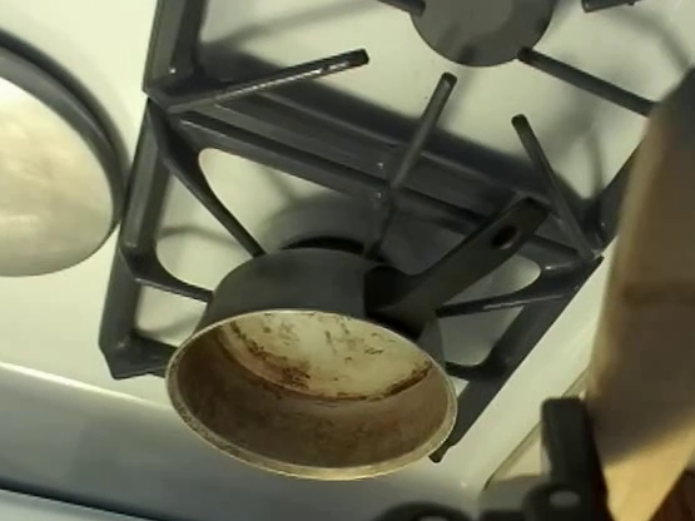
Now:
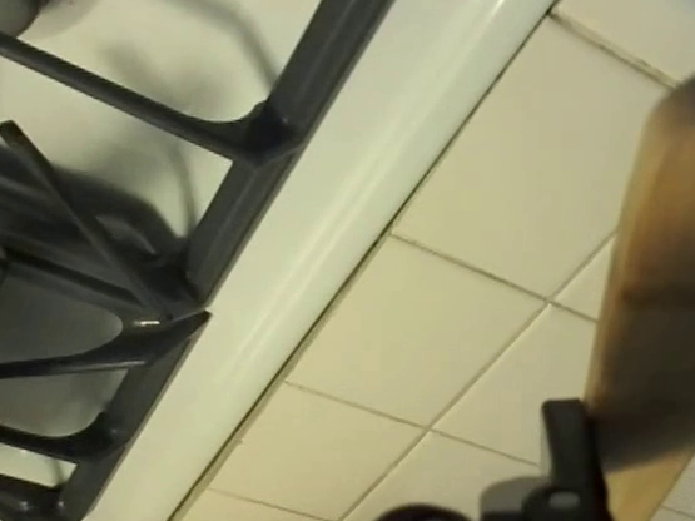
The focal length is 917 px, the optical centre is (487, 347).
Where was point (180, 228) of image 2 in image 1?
[587, 191]
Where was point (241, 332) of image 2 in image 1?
hidden
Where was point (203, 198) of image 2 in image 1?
[612, 166]
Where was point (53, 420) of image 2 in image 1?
[462, 352]
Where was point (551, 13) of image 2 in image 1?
out of view
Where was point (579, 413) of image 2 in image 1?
on the gripper
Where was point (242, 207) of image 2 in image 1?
hidden
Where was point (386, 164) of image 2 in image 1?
out of view
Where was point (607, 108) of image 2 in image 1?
out of view
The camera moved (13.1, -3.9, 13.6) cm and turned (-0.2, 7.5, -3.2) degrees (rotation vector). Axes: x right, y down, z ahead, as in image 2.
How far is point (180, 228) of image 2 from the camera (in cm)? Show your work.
Match in image 1: (587, 191)
Lens distortion: small
Corrected for the turn = (587, 191) rotated by (0.2, -7.5, 3.2) degrees = (475, 191)
Shift in x = 475 - 180 = 295 px
Pixels from centre = 475 - 487 = -12 px
Depth = (focal length * move right - pixels from centre * move ahead) / shift = (917 * 13.1 - (-12) * 13.6) / 295 = (12012.7 - (-163.2)) / 295 = 12175.9 / 295 = 41.3 cm
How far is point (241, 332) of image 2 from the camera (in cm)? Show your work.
Match in image 1: hidden, so can't triangulate
Estimated depth ~ 43.9 cm
